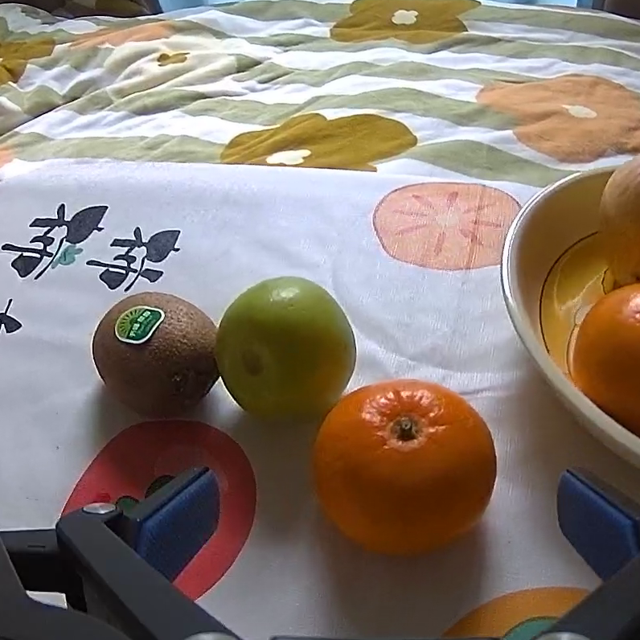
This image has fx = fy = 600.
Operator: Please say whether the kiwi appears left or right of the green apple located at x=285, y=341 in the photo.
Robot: left
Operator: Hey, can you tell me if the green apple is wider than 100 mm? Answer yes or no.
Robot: no
